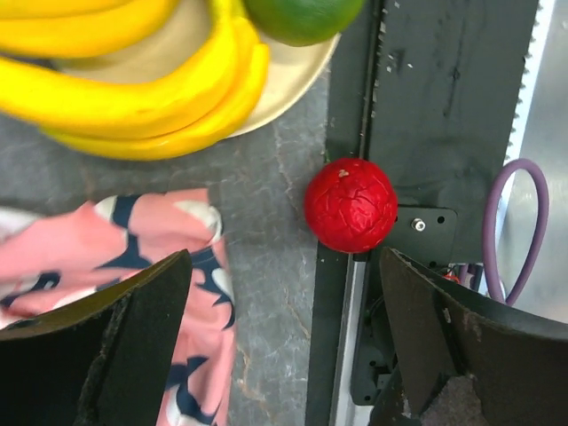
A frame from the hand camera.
Prompt: In this picture, how far from the camera is pixel (436, 302)? Use inches. Number only.
Response: 3.7

Prompt: Work out which of pixel (497, 124) and pixel (540, 337) is closer to the camera.
Response: pixel (540, 337)

Prompt: How far away from the viewer does pixel (452, 360) sit? Use inches. Number only.
Response: 3.3

Prompt: Straight-line distance, pixel (354, 240) to pixel (436, 302)? Use inches. Number only.
Response: 5.4

Prompt: Compute the depth of pixel (354, 240) in camera coordinates. Use inches. Number only.
Response: 9.1

